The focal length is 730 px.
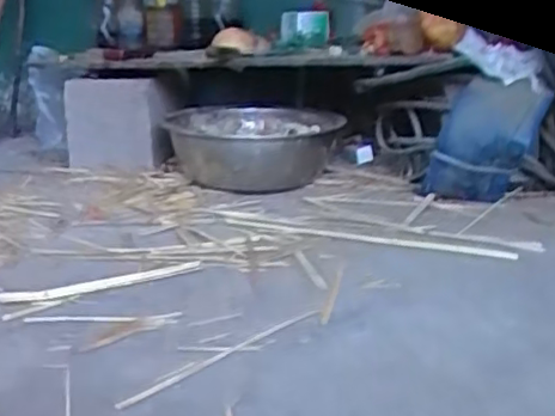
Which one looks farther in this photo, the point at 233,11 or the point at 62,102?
the point at 233,11

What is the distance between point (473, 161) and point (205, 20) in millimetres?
985

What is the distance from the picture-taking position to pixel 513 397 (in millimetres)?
756

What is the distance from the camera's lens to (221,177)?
56.04 inches

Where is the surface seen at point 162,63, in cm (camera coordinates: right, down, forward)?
(-23.5, -29.4, 147.5)

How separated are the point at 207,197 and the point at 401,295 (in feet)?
1.52

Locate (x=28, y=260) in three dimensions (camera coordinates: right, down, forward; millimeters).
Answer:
(-382, 80, 1101)

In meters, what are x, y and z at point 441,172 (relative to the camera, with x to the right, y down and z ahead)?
(0.286, -0.061, 1.279)

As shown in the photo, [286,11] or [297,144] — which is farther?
[286,11]

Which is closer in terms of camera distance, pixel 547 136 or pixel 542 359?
pixel 542 359

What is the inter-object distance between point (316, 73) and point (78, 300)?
0.60 m

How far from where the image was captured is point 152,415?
0.75 meters

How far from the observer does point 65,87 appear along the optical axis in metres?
1.49

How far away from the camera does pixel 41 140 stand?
5.457 ft

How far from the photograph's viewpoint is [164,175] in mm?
1464

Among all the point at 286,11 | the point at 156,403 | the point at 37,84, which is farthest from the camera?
the point at 286,11

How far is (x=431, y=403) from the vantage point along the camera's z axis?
0.76 m

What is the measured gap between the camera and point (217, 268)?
1.06 meters

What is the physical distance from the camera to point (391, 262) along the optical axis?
1.08 m

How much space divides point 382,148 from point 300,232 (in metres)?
0.44

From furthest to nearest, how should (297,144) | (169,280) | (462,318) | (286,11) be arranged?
(286,11) > (297,144) > (169,280) > (462,318)

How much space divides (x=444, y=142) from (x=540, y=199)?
0.607ft

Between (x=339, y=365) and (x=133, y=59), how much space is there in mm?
895
